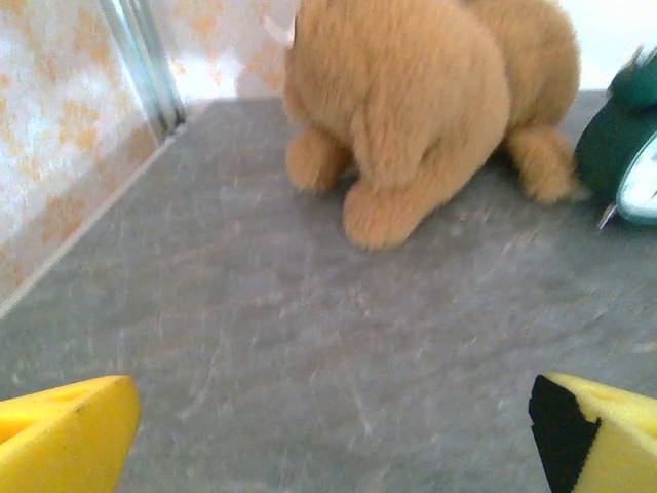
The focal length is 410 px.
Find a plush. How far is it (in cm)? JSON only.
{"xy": [404, 91], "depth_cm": 19.7}
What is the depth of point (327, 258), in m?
0.26
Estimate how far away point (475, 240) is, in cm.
25.7
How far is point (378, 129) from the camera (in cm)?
20.8
